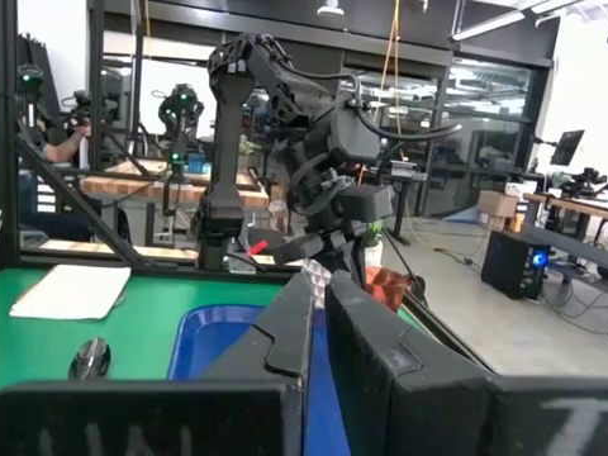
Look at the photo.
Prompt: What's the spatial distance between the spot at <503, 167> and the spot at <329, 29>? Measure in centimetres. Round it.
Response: The estimated distance from the spot at <329, 29> to the spot at <503, 167> is 293 cm.

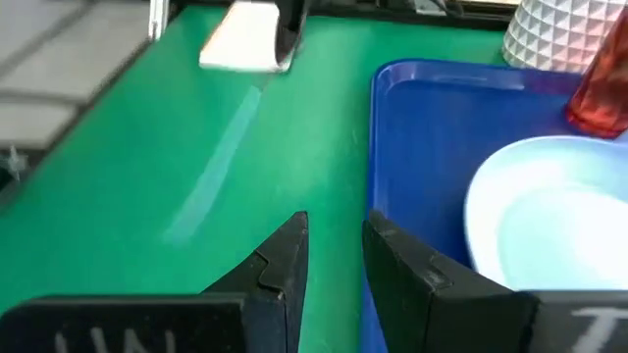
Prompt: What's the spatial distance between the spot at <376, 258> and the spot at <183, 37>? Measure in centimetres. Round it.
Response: The estimated distance from the spot at <183, 37> to the spot at <376, 258> is 51 cm.

